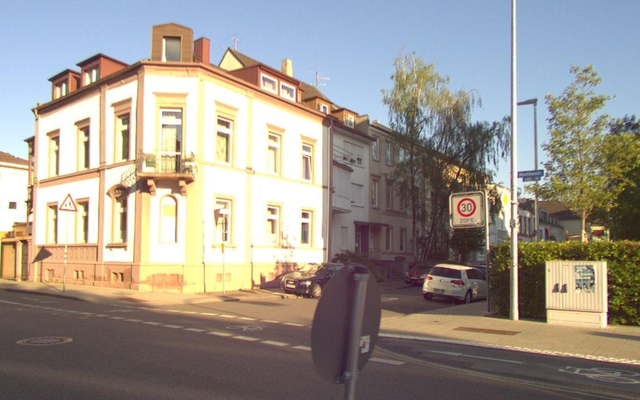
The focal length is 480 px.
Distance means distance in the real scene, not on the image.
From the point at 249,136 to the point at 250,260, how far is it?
578 cm

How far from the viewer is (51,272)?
2422 centimetres

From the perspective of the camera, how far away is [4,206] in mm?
46452

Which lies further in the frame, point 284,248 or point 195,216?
point 284,248

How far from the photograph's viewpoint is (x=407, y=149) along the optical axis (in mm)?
39660

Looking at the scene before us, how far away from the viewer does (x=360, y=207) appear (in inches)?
1485

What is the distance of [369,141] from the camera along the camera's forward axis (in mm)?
38115

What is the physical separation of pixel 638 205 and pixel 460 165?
19.0 m

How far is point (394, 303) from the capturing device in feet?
60.5

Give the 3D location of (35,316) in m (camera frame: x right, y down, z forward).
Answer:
(-7.03, 2.78, 11.29)

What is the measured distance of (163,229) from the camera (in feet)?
66.0

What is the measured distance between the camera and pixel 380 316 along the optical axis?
558 inches

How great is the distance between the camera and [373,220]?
38.9 meters

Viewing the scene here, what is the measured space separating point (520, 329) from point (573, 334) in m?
1.02

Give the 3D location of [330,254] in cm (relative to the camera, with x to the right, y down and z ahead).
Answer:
(60, 309, 2819)

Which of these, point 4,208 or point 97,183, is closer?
point 97,183

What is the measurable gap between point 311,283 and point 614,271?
1194cm

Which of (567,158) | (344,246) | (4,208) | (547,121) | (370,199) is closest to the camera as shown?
(567,158)

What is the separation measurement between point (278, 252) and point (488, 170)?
20.9m

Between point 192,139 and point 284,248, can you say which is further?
point 284,248

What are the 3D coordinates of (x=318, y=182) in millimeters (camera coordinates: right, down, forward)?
(-155, -919, 27626)

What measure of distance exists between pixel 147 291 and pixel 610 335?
15.9 m

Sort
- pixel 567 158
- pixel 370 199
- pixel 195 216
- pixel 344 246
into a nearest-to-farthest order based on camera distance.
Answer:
pixel 567 158 < pixel 195 216 < pixel 344 246 < pixel 370 199
